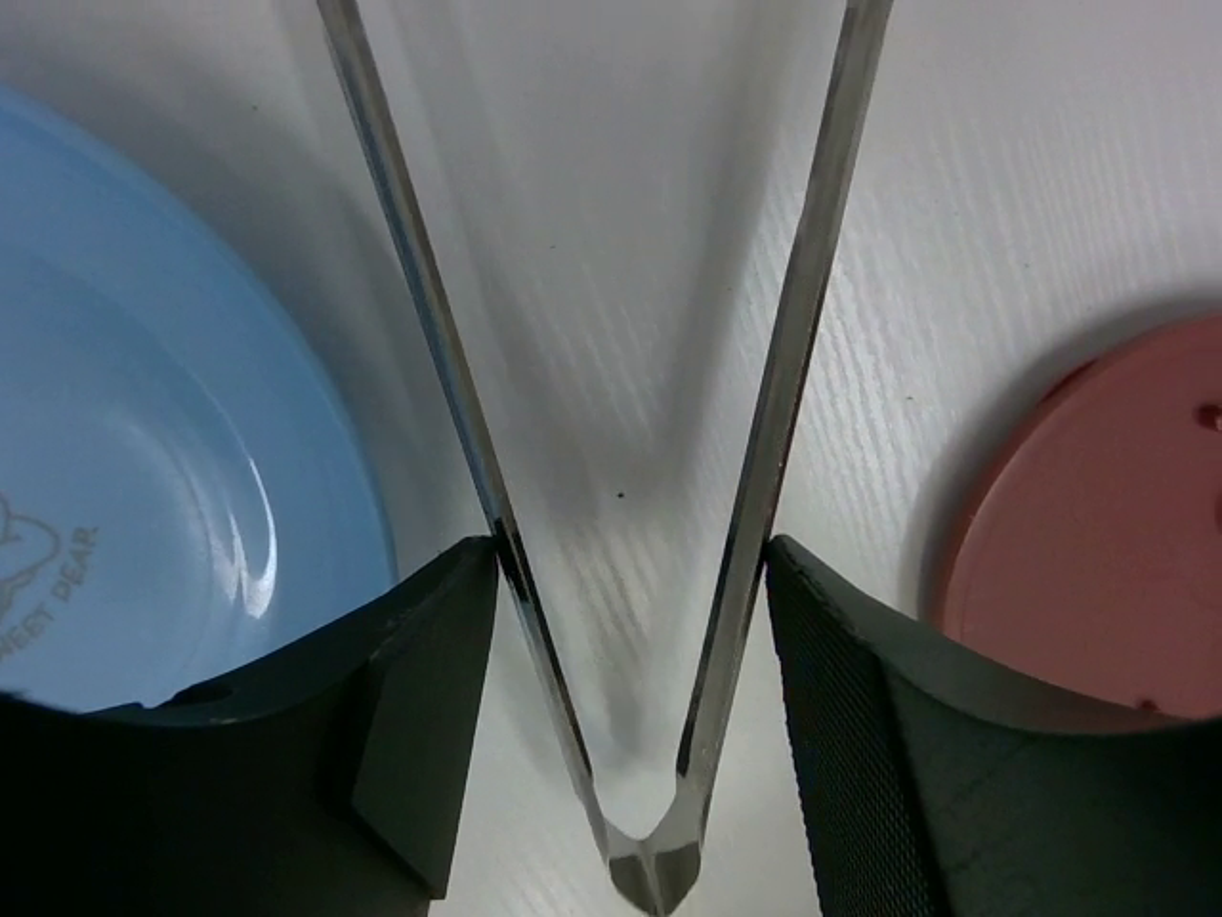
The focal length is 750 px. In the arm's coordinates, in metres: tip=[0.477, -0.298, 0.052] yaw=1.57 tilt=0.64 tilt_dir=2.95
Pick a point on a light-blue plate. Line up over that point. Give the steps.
Light-blue plate: at (193, 524)
Where the gripper would land: (610, 510)
Gap right in the picture ≈ -0.093 m
Gap up in the picture ≈ 0.003 m
Picture right, in the arm's axes = (cos(yaw), sin(yaw)) = (cos(1.57), sin(1.57)) = (0.001, 1.000)
Picture up, in the arm's axes = (-sin(yaw), cos(yaw)) = (-1.000, 0.001)
Move = gap right × picture right + gap up × picture up = -0.093 × (0.001, 1.000) + 0.003 × (-1.000, 0.001) = (-0.003, -0.093) m
Goal = tip + move = (0.477, -0.298) + (-0.003, -0.093) = (0.474, -0.391) m
Distance to move = √((-0.003)² + (-0.093)²) = 0.093 m
Lined up already (within 0.02 m)? 0.093 ≥ 0.02, so no
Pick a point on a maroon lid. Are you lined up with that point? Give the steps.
Maroon lid: at (1083, 558)
Where the gripper would land: (610, 510)
Gap right in the picture ≈ 0.126 m
Gap up in the picture ≈ -0.019 m
Picture right, in the arm's axes = (cos(yaw), sin(yaw)) = (cos(1.57), sin(1.57)) = (0.001, 1.000)
Picture up, in the arm's axes = (-sin(yaw), cos(yaw)) = (-1.000, 0.001)
Move = gap right × picture right + gap up × picture up = 0.126 × (0.001, 1.000) + (-0.019) × (-1.000, 0.001) = (0.019, 0.126) m
Goal = tip + move = (0.477, -0.298) + (0.019, 0.126) = (0.496, -0.172) m
Distance to move = √(0.019² + 0.126²) = 0.127 m
Lined up (within 0.02 m)? 0.127 ≥ 0.02, so no
